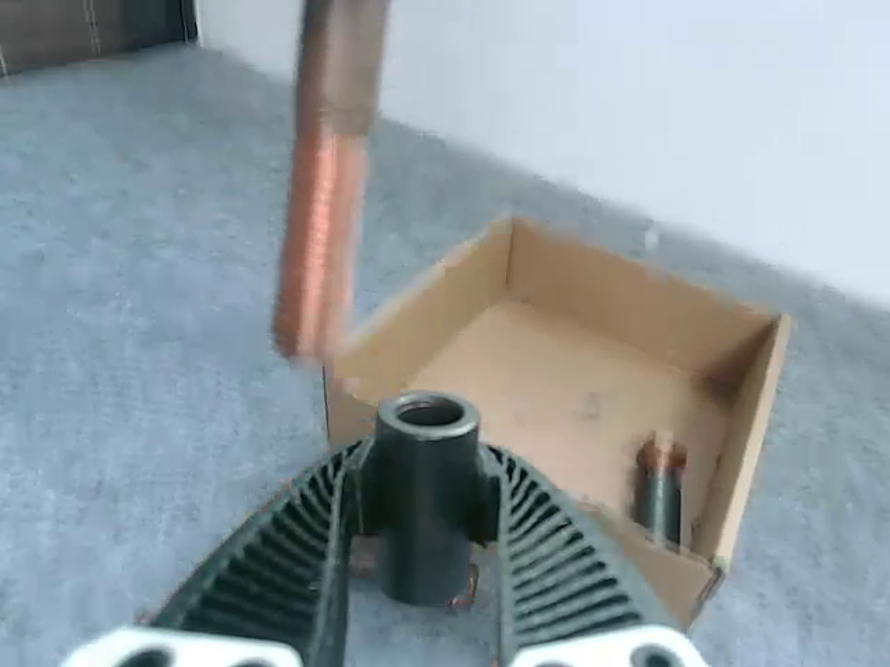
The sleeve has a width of 23mm.
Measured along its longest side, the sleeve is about 39mm.
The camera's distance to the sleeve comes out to 106mm.
